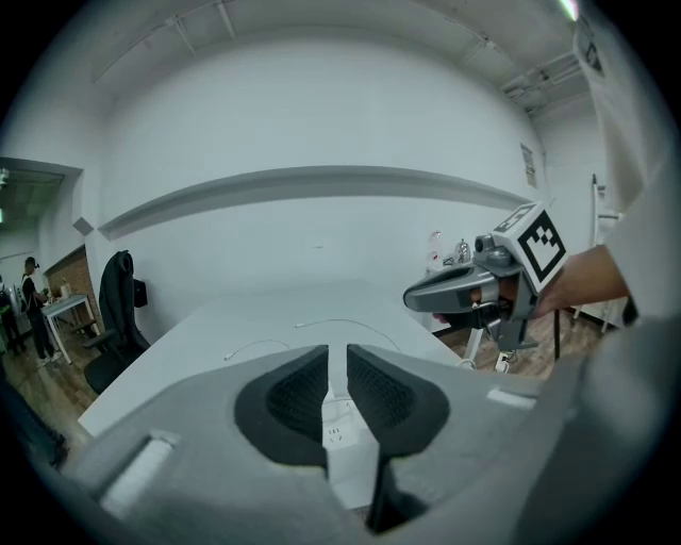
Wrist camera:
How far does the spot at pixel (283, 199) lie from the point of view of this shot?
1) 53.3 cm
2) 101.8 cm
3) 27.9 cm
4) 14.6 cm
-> 2) 101.8 cm
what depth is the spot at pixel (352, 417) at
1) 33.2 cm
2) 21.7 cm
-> 2) 21.7 cm
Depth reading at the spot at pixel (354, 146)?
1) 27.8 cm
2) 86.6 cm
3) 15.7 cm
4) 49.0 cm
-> 2) 86.6 cm
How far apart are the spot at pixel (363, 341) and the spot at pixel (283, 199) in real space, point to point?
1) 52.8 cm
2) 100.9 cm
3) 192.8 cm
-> 2) 100.9 cm
